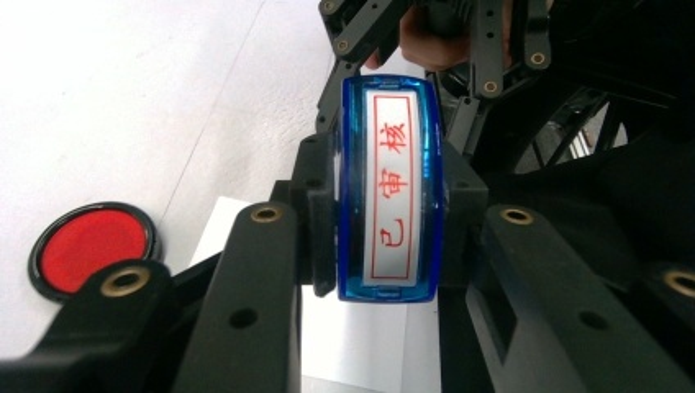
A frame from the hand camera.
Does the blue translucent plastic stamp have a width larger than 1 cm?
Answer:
Yes.
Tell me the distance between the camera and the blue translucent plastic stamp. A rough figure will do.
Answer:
9 cm.
